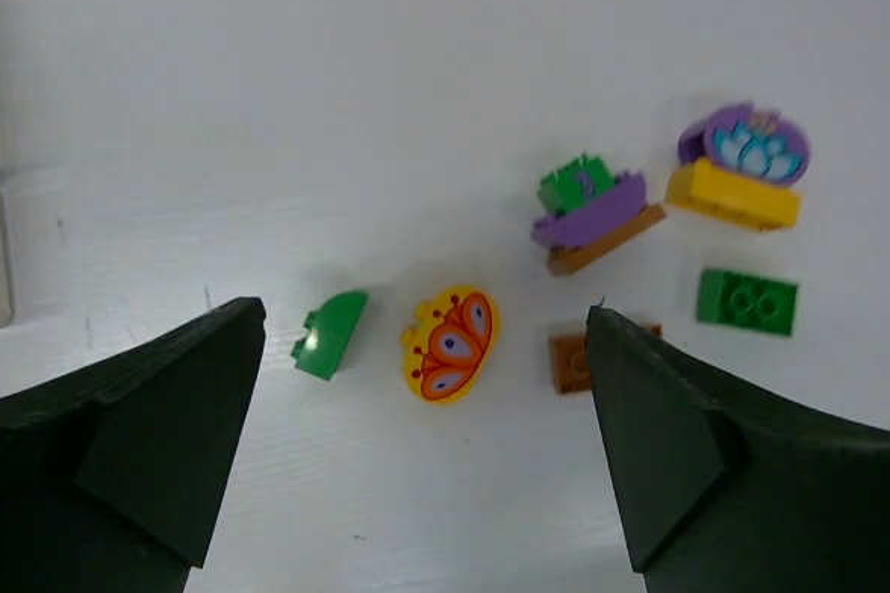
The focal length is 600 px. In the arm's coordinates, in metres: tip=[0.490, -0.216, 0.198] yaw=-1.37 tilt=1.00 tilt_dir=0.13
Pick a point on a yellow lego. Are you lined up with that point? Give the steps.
Yellow lego: at (703, 188)
Where the gripper would land if lowered vertically: (399, 316)
Gap right in the picture ~ 0.162 m
Gap up in the picture ~ 0.071 m
Picture right, in the arm's axes = (cos(yaw), sin(yaw)) = (cos(-1.37), sin(-1.37)) = (0.199, -0.980)
Picture up, in the arm's axes = (-sin(yaw), cos(yaw)) = (0.980, 0.199)
Move = gap right * picture right + gap up * picture up = 0.162 * (0.199, -0.980) + 0.071 * (0.980, 0.199) = (0.102, -0.145) m
Goal = tip + move = (0.490, -0.216) + (0.102, -0.145) = (0.592, -0.361) m
Length of the move = sqrt(0.102**2 + (-0.145)**2) = 0.177 m
Lined up (within 0.02 m)? 0.177 >= 0.02, so no
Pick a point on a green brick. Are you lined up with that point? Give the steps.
Green brick: at (749, 301)
Where the gripper would land if lowered vertically: (399, 316)
Gap right in the picture ~ 0.195 m
Gap up in the picture ~ 0.009 m
Picture right, in the arm's axes = (cos(yaw), sin(yaw)) = (cos(-1.37), sin(-1.37)) = (0.199, -0.980)
Picture up, in the arm's axes = (-sin(yaw), cos(yaw)) = (0.980, 0.199)
Move = gap right * picture right + gap up * picture up = 0.195 * (0.199, -0.980) + 0.009 * (0.980, 0.199) = (0.048, -0.189) m
Goal = tip + move = (0.490, -0.216) + (0.048, -0.189) = (0.538, -0.405) m
Length of the move = sqrt(0.048**2 + (-0.189)**2) = 0.195 m
Lined up (within 0.02 m)? 0.195 >= 0.02, so no
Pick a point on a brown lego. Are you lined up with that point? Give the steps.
Brown lego: at (563, 260)
Where the gripper would land if lowered vertically: (399, 316)
Gap right in the picture ~ 0.085 m
Gap up in the picture ~ 0.030 m
Picture right, in the arm's axes = (cos(yaw), sin(yaw)) = (cos(-1.37), sin(-1.37)) = (0.199, -0.980)
Picture up, in the arm's axes = (-sin(yaw), cos(yaw)) = (0.980, 0.199)
Move = gap right * picture right + gap up * picture up = 0.085 * (0.199, -0.980) + 0.030 * (0.980, 0.199) = (0.046, -0.077) m
Goal = tip + move = (0.490, -0.216) + (0.046, -0.077) = (0.536, -0.293) m
Length of the move = sqrt(0.046**2 + (-0.077)**2) = 0.090 m
Lined up (within 0.02 m)? 0.090 >= 0.02, so no
